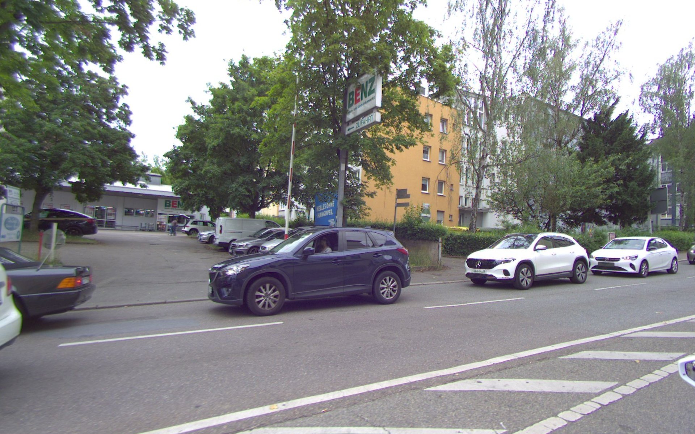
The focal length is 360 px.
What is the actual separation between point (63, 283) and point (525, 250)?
10.9 m

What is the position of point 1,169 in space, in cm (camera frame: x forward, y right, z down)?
(1582, -1546, -212)

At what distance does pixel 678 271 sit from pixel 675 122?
25.3 metres

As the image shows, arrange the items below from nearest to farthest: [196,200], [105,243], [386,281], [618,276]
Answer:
[386,281] < [618,276] < [105,243] < [196,200]

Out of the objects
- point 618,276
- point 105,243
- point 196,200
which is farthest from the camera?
point 196,200

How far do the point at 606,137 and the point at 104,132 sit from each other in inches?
1247

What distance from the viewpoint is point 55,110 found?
1801cm

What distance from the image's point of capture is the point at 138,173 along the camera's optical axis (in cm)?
2000

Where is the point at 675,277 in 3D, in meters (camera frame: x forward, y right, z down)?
(11.73, 10.71, 1.85)

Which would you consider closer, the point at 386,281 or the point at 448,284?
the point at 386,281

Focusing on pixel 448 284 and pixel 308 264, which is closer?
pixel 308 264

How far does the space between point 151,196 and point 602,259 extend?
161 ft

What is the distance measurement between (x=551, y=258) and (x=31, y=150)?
2232 centimetres

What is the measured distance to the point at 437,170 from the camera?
106ft

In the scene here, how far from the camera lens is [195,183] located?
23777mm

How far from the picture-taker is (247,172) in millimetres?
19919

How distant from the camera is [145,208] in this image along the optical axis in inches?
1909

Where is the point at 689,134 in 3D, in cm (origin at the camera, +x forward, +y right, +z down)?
(3158, 3010, -722)

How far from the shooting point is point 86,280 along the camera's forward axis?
19.8ft

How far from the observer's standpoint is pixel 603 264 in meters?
12.9

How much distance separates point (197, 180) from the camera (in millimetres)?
23331

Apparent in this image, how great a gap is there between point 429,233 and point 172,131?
18.9 m

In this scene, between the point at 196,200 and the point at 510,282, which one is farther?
the point at 196,200
